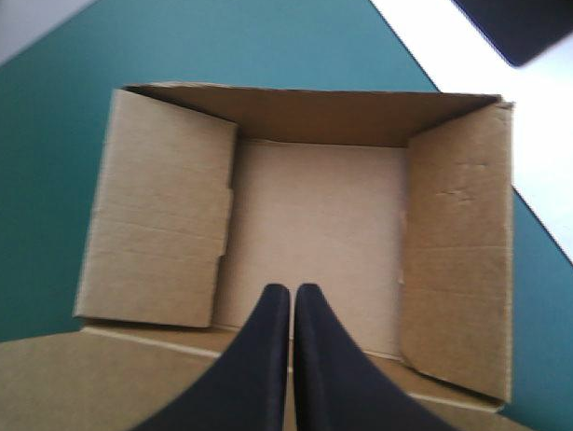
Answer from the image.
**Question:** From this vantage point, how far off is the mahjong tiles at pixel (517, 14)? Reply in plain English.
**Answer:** I don't see the mahjong tiles anywhere in the frame.

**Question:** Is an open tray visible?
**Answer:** yes

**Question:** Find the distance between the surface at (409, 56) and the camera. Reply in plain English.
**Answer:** The distance from the camera to the surface at (409, 56) is 16 inches.

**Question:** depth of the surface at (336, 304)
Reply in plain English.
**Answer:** In this image, the depth of the surface at (336, 304) is roughly 15 inches.

